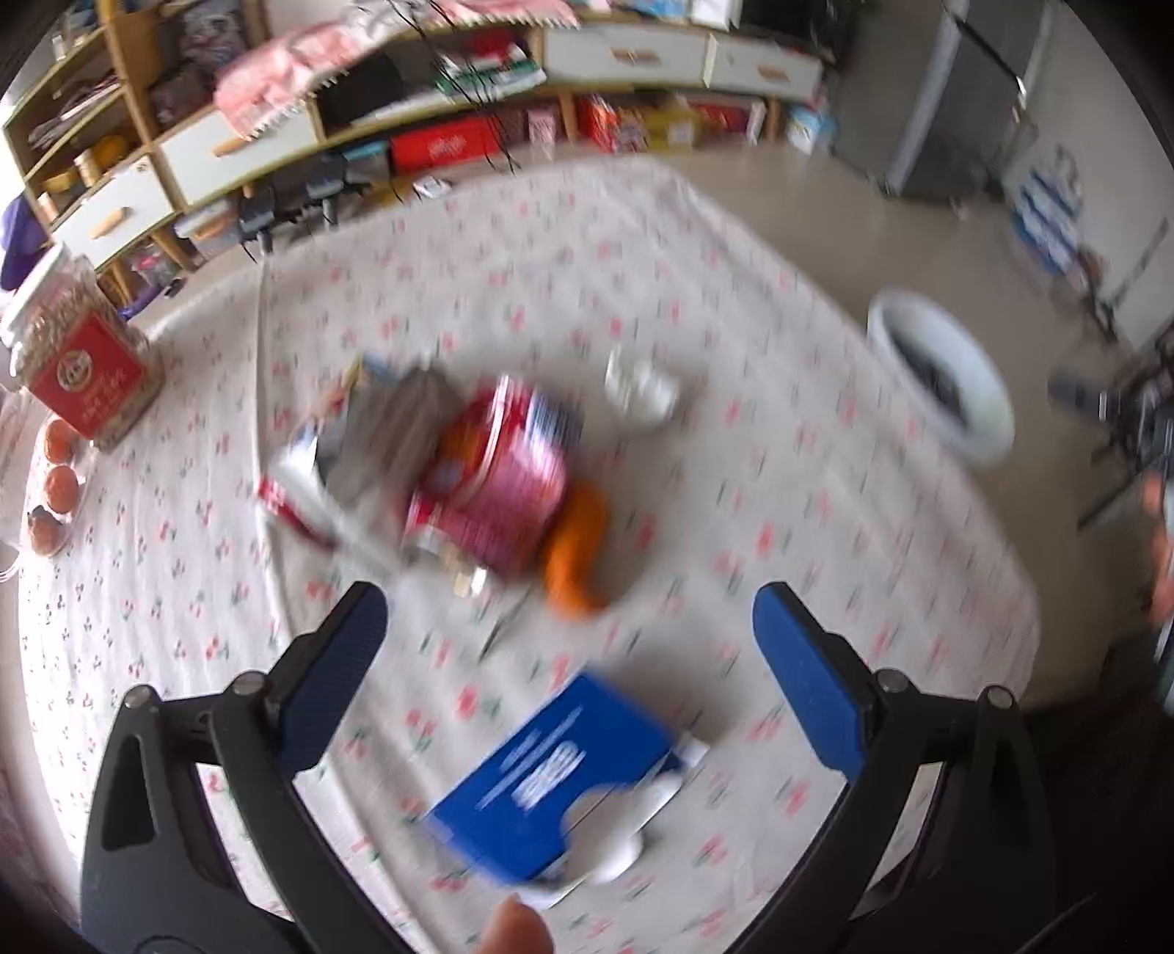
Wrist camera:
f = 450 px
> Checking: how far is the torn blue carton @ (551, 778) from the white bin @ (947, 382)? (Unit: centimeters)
Roughly 50.8cm.
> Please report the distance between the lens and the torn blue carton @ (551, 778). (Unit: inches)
Around 5.4in.
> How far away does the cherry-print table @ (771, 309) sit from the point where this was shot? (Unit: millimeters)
About 284mm from the camera.
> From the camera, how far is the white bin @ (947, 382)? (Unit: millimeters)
The white bin @ (947, 382) sits about 352mm away.
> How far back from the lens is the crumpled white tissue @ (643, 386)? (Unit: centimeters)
Roughly 22.6cm from the viewpoint.
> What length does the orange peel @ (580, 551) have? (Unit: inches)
About 2.4in, I think.
